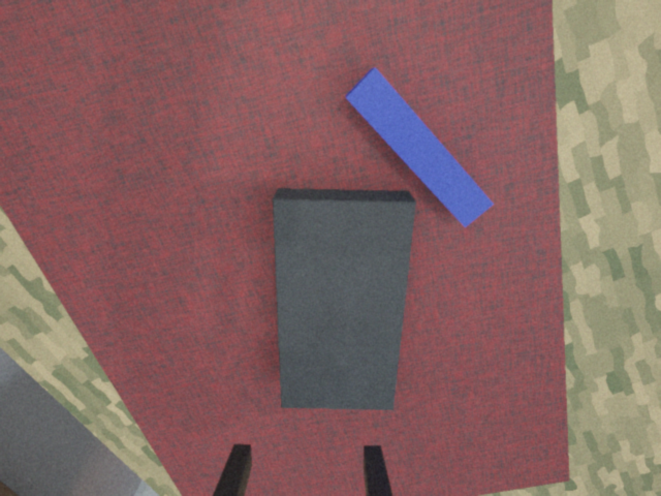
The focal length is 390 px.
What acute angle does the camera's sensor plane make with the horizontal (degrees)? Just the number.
24
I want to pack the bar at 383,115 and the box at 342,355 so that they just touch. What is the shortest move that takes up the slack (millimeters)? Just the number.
11
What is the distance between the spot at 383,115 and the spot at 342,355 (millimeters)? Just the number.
170
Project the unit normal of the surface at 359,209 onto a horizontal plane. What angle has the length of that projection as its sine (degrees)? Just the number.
0
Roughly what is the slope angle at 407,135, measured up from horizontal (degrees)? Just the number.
0
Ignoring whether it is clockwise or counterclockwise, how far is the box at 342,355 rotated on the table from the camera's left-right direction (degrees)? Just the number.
89
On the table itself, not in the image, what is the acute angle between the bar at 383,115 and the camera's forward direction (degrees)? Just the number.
46
